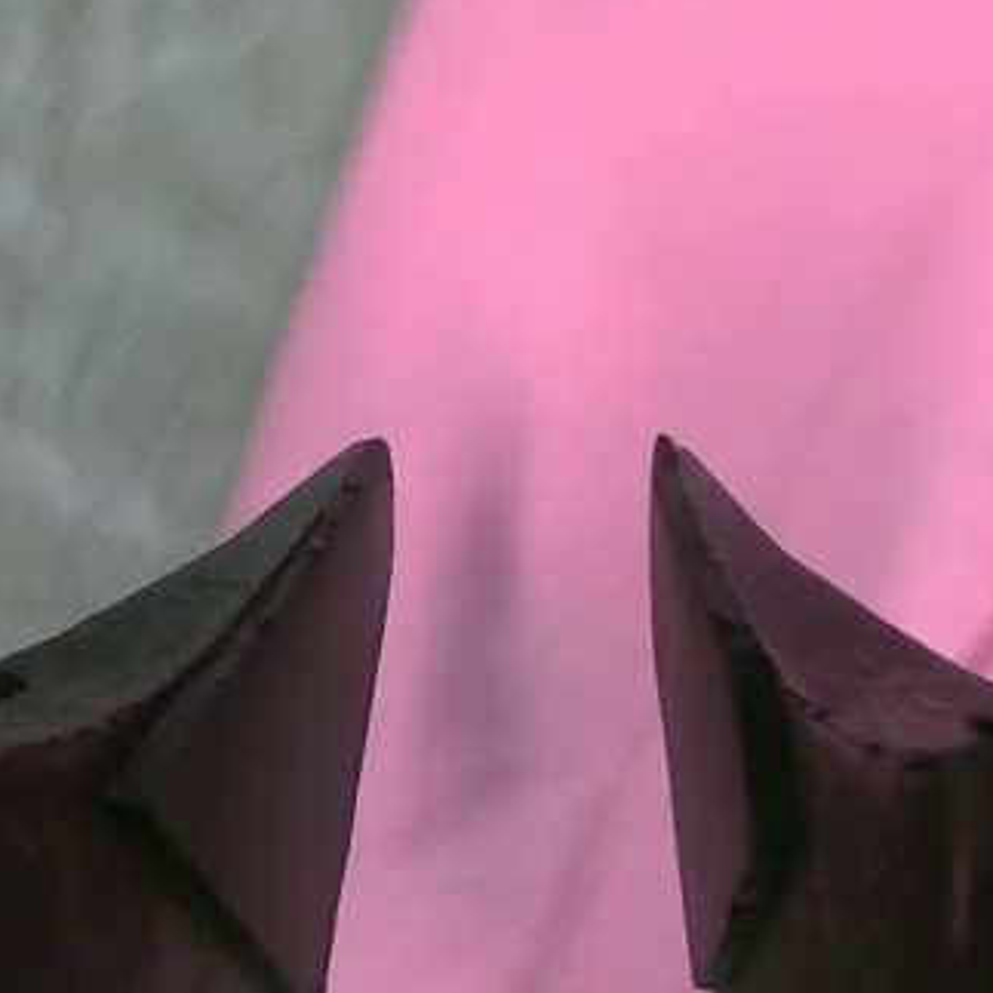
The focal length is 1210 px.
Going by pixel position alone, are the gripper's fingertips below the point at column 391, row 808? No.
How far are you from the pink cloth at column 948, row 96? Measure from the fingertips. I estimate 114 millimeters.
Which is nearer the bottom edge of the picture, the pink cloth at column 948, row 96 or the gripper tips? The gripper tips are closer to the bottom edge than the pink cloth at column 948, row 96.
